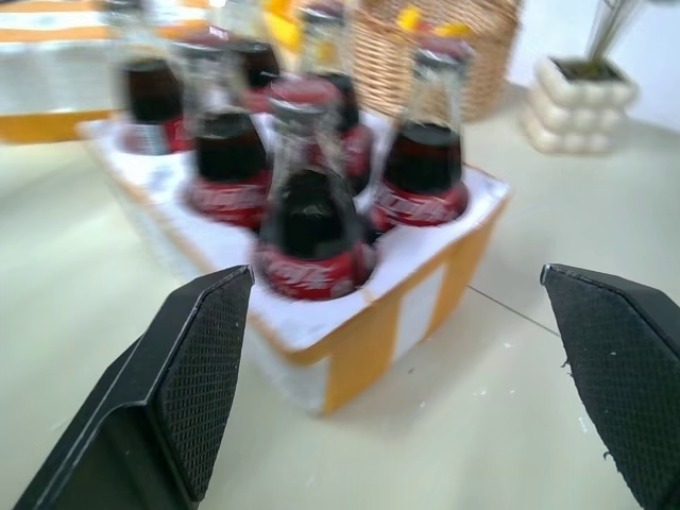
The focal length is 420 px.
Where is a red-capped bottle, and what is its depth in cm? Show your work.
Position in the image: (315, 255)
Opposite edges: (315, 79), (315, 300)
Apparent size = 300 - 79 = 221 px
Physical size ≈ 9.8 cm
Distance from the camera = focal length · physical size / apparent size = 420 · 9.8 / 221 = 18.6 cm
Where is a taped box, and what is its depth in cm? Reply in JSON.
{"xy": [324, 351], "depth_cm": 19.2}
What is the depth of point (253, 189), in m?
0.242
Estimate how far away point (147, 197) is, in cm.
24.9
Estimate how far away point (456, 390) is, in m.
0.274
